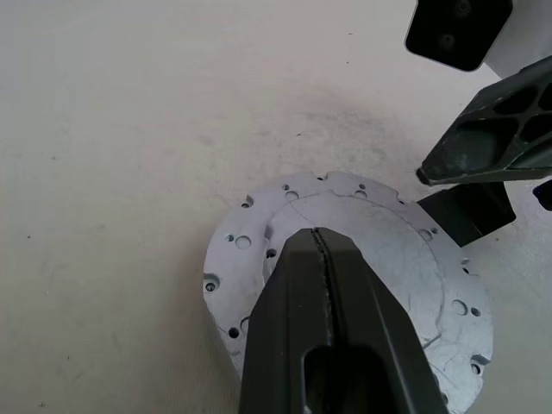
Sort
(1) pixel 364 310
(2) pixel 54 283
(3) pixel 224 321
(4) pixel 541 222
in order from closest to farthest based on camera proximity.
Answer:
(1) pixel 364 310 < (3) pixel 224 321 < (2) pixel 54 283 < (4) pixel 541 222

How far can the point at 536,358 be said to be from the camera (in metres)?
0.122

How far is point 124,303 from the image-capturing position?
11.9cm

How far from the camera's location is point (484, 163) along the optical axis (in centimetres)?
9.4

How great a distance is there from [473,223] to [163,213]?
0.437ft

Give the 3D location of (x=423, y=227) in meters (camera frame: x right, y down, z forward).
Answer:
(0.053, 0.007, 0.121)

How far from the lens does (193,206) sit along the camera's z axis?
152mm

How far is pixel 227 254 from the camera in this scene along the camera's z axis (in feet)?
0.347

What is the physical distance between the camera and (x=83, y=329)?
0.367ft

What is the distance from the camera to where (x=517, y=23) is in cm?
12.2

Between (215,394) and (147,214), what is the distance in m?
0.077

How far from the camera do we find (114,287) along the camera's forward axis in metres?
0.122

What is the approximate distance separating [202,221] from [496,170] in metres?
0.109

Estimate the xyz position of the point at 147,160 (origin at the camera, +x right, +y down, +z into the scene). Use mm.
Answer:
(-62, -23, 164)

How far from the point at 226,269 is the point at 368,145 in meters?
0.124

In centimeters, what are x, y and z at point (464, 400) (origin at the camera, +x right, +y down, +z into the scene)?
(4.7, 4.8, 8.4)

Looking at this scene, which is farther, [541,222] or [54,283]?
[541,222]

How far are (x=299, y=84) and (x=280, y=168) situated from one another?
0.080 meters

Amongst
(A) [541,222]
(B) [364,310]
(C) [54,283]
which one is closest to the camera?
(B) [364,310]

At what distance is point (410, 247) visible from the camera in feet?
0.379

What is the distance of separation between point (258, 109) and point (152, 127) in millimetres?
62

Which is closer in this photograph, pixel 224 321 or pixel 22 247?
pixel 224 321
